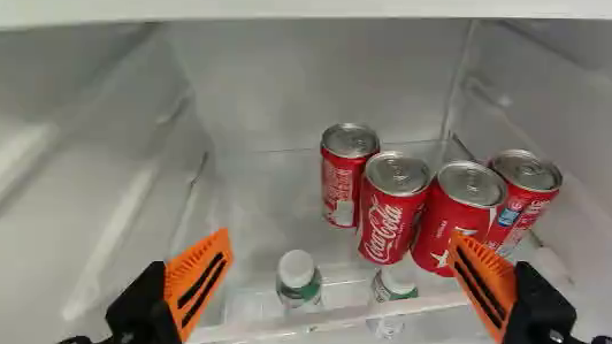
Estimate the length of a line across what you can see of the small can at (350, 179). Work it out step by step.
Actual span ≈ 11.0 cm
Endpoints: (350, 123), (350, 227)
Apparent span = 227 − 123 = 104 px
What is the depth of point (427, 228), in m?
0.24
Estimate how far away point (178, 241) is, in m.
0.30
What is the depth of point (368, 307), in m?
0.25
